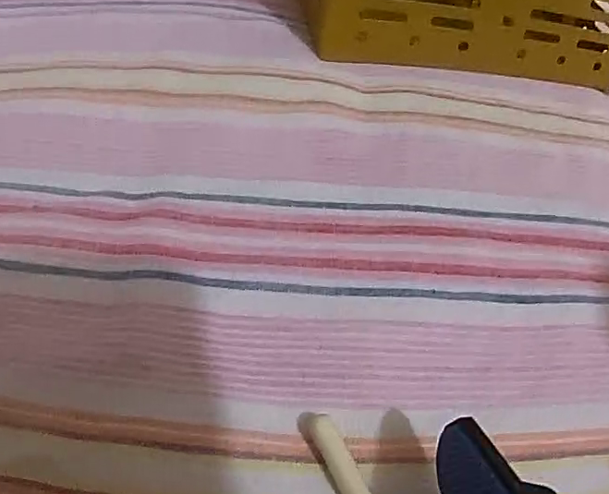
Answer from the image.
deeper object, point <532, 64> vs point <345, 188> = point <532, 64>
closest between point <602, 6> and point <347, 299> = point <347, 299>
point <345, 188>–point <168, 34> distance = 10.8 cm
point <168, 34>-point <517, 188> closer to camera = point <517, 188>
